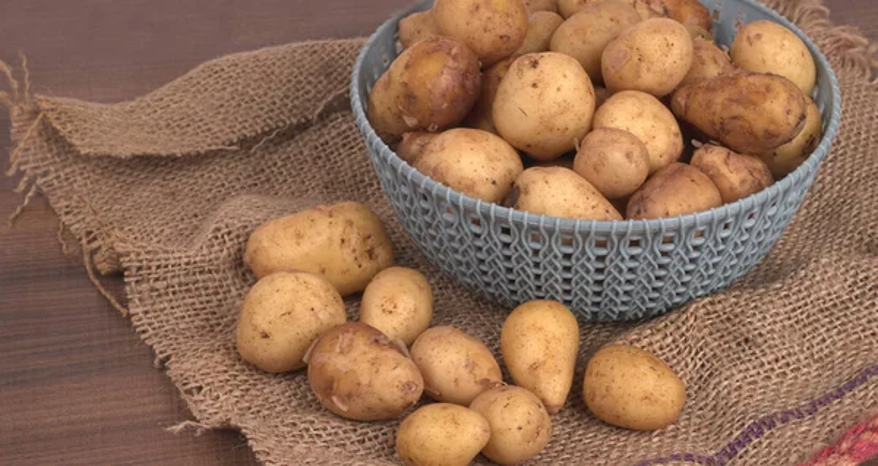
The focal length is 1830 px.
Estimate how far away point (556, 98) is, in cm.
90.3
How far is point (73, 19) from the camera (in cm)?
125.2
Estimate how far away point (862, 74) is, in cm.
114.2
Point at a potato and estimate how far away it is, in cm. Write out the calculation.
Pixel: (324, 245)
Edges: (248, 245), (392, 245)
Size in pixels = 392 − 248 = 144 px
Actual size ≈ 7.6 cm
Depth = focal length × actual size / size in pixels = 1830 × 7.6 / 144 = 96.6 cm
